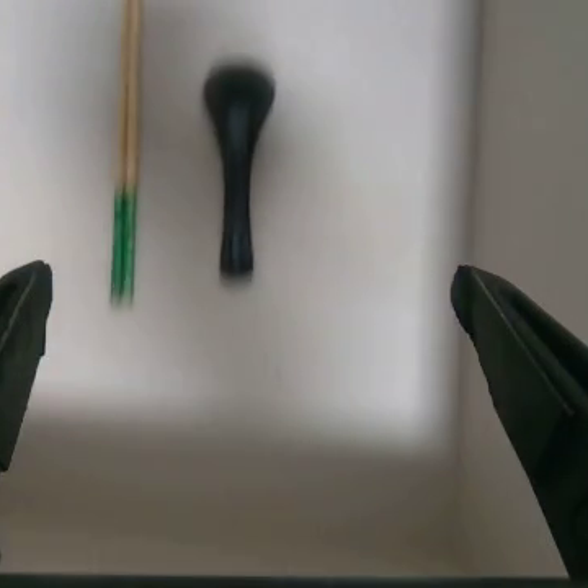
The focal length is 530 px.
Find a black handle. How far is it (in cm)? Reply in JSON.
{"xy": [239, 87], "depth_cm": 34.6}
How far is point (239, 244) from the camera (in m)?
0.35
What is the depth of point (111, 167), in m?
0.37
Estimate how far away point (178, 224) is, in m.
0.37
